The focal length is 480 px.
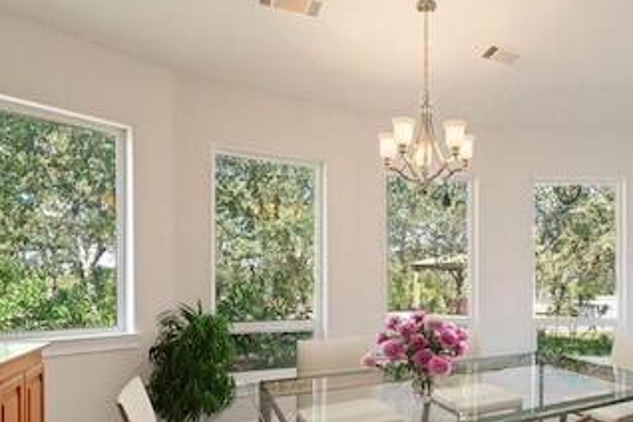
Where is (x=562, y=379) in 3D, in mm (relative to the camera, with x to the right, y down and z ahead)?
(1395, 951, 2405)

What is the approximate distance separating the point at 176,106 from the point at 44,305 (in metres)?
1.56

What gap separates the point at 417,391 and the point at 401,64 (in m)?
2.11

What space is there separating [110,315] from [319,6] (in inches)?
93.6

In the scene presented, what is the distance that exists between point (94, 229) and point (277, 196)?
126 centimetres

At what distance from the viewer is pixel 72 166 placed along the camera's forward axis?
11.8 ft

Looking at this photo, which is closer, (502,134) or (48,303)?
(48,303)

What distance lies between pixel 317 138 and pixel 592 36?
222 centimetres

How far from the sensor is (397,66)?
11.0ft

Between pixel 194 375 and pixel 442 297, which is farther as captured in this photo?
pixel 442 297

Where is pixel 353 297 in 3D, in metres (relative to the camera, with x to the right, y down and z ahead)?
(0.35, 0.74, 4.08)

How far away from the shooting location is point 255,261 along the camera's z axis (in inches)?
159

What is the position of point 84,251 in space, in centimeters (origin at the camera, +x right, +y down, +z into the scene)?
(-140, 30, 357)

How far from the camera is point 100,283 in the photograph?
3596 mm

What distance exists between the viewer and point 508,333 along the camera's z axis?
4.08 metres

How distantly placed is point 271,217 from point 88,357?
5.11ft

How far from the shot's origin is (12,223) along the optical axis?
3.41 metres

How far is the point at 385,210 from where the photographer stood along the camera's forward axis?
425 cm

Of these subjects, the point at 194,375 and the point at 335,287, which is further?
the point at 335,287

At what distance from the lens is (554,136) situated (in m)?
4.25

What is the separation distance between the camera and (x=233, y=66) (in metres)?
3.66
